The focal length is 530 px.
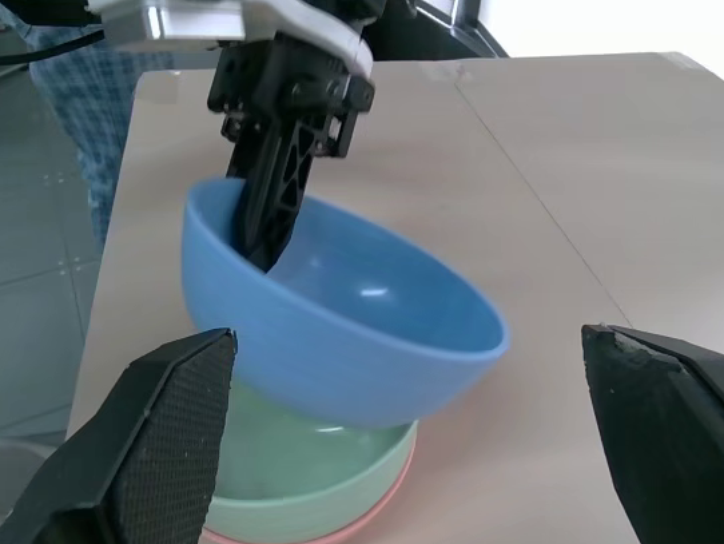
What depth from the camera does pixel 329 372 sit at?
0.17 metres

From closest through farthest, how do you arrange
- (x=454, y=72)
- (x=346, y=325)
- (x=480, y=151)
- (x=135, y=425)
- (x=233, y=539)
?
(x=135, y=425) → (x=346, y=325) → (x=233, y=539) → (x=480, y=151) → (x=454, y=72)

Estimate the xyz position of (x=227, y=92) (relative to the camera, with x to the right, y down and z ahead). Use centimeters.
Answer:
(-5.9, -7.8, 23.2)

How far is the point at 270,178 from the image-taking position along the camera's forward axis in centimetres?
23.1

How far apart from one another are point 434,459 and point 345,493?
0.335 ft

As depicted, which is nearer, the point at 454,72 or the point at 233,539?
the point at 233,539

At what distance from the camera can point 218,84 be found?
0.24 meters

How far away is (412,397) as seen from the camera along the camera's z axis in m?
0.19

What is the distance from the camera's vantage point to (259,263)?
242 mm

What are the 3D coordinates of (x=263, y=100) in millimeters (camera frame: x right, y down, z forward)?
(-41, -71, 219)

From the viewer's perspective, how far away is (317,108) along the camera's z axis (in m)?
0.23

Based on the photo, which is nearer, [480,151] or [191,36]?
[191,36]

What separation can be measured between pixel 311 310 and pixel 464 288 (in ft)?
0.44

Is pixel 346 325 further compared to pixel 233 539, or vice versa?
pixel 233 539

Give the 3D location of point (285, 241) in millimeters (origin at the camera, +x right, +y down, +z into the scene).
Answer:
(-36, -14, 249)

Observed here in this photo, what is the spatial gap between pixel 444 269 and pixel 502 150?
0.32 metres

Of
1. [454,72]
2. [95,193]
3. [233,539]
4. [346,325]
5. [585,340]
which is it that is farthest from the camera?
[95,193]

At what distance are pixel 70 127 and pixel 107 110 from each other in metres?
0.09

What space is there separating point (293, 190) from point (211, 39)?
0.07m

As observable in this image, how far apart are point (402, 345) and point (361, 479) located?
0.254 feet

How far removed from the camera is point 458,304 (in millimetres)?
273

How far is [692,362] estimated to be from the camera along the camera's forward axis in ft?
0.24

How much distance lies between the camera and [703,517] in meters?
0.06
